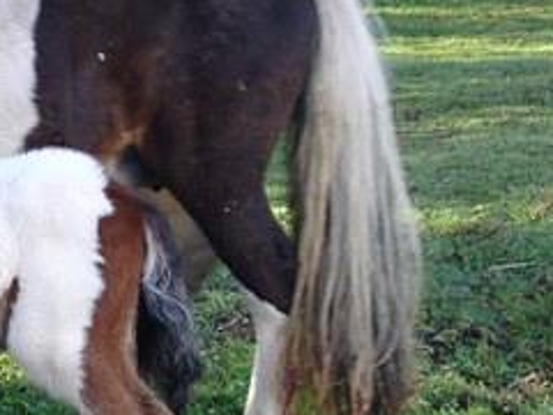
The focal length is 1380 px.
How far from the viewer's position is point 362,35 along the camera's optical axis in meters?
4.05

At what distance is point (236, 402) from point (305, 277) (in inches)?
33.9

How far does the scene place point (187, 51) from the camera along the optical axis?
3676 mm

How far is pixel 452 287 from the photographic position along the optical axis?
19.5 ft

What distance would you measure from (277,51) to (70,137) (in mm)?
667

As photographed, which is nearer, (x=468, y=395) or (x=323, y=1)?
(x=323, y=1)

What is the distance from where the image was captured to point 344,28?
4032mm

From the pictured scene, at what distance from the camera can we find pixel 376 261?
13.3ft

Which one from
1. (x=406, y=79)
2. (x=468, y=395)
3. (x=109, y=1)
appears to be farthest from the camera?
(x=406, y=79)

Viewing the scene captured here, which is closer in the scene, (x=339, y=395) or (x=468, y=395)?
(x=339, y=395)

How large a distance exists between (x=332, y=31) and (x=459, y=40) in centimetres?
1097

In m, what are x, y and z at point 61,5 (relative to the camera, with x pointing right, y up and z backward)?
(-0.54, 0.51, -3.49)

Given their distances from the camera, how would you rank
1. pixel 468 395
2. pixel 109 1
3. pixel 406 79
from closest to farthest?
1. pixel 109 1
2. pixel 468 395
3. pixel 406 79

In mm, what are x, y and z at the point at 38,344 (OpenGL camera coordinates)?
(-479, -277, -2756)

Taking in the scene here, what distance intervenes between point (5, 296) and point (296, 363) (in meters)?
1.42

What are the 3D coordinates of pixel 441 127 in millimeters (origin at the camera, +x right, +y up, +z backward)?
(1116, 542, -9886)

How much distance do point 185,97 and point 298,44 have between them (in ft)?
1.31

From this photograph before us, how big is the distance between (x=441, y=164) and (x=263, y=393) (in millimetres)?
4624

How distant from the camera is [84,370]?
2.77m

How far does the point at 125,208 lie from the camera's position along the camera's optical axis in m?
2.87

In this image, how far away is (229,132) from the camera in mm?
3757

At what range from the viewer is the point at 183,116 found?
3716 mm
